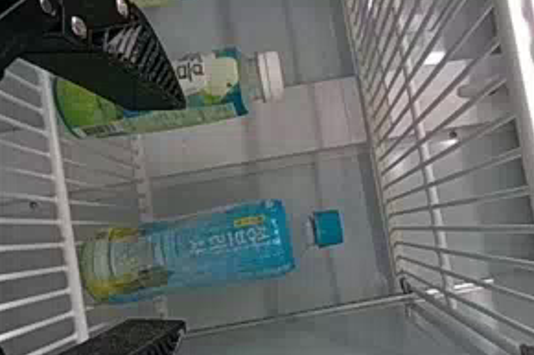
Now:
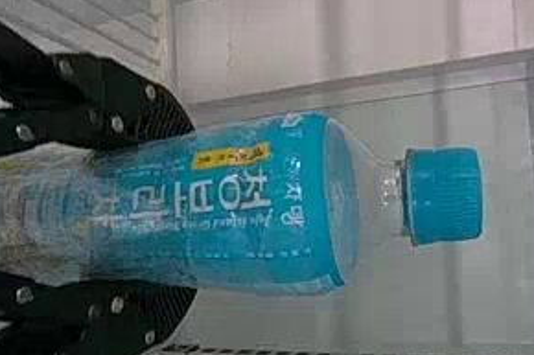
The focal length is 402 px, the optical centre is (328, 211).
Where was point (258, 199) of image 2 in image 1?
[263, 236]
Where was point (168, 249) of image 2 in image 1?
[222, 261]
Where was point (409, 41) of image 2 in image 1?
[295, 138]
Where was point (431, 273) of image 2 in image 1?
[320, 263]
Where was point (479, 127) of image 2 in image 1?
[336, 183]
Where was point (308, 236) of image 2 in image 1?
[284, 248]
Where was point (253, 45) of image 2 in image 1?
[199, 138]
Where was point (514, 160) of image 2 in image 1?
[355, 199]
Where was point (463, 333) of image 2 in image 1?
[340, 293]
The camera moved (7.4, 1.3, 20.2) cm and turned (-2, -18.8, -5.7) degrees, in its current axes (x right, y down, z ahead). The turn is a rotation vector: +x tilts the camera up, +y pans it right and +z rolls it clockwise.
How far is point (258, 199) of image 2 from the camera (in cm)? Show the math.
In image 1: (263, 236)
Lens distortion: small
With the camera's turn undone = (263, 236) rotated by (2, 18.8, 5.7) degrees = (394, 222)
Disparity in x = 394 - 258 = 136 px
Pixels from centre = 394 - 328 = 66 px
Depth = (focal length · move right - pixels from centre · move ahead) / disparity = (402 · 7.4 - 66 · 20.2) / 136 = (2974.8 - 1333.2) / 136 = 1641.6 / 136 = 12.1 cm
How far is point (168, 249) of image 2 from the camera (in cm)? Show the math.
In image 1: (222, 261)
Lens distortion: small
With the camera's turn undone = (222, 261) rotated by (2, 18.8, 5.7) degrees = (353, 241)
Disparity in x = 353 - 168 = 185 px
Pixels from centre = 353 - 328 = 25 px
Depth = (focal length · move right - pixels from centre · move ahead) / disparity = (402 · 7.4 - 25 · 20.2) / 185 = (2974.8 - 505) / 185 = 2469.8 / 185 = 13.4 cm
